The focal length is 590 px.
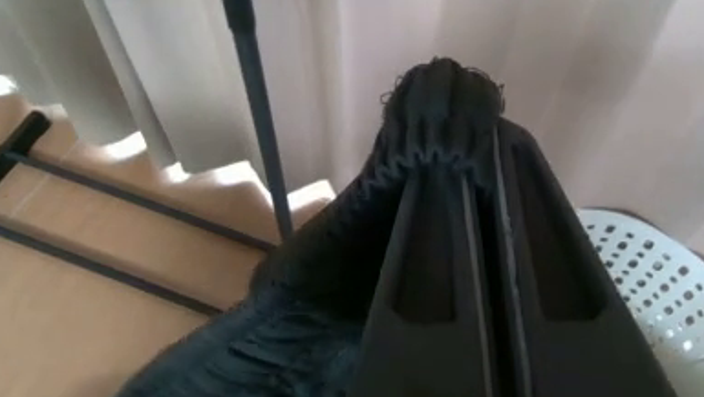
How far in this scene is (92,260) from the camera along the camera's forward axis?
1.29 meters

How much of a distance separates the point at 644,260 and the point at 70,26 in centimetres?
111.8

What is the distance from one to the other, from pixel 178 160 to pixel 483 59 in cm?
77.5

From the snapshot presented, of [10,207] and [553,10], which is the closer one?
[553,10]

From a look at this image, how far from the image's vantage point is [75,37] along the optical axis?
3.821 feet

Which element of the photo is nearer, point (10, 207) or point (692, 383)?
point (692, 383)

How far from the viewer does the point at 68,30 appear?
114.6 cm

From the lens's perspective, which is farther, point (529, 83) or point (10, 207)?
point (10, 207)

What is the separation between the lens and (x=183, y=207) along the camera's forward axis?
135.8cm

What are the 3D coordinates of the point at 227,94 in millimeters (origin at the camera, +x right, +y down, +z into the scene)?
(-231, -199, 1158)

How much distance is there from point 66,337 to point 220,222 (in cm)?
35.2

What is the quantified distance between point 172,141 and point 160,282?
28.4 centimetres

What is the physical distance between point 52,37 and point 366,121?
2.053 feet

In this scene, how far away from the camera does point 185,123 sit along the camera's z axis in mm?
1212

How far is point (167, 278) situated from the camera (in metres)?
1.27

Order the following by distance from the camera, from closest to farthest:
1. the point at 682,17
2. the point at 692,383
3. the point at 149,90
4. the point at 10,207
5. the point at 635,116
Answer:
1. the point at 682,17
2. the point at 635,116
3. the point at 692,383
4. the point at 149,90
5. the point at 10,207

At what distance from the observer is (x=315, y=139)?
3.924 ft

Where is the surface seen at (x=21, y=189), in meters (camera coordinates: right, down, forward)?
(-0.711, -0.023, 1.389)

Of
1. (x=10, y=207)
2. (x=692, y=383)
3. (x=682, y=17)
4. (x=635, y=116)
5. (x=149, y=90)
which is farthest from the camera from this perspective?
(x=10, y=207)

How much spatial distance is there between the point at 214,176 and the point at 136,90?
11.96 inches

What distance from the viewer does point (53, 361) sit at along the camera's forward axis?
1.19m

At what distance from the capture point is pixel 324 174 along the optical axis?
1.29 metres

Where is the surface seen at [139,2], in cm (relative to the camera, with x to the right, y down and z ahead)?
(-32.5, -30.5, 95.3)
